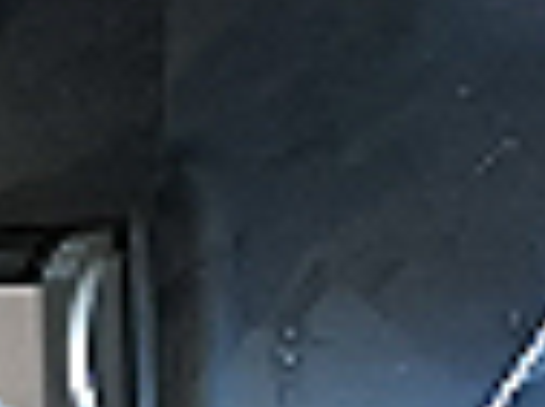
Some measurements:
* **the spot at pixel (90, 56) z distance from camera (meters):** 0.528
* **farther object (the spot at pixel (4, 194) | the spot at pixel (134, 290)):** spot at pixel (4, 194)
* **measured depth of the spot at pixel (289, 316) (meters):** 0.421
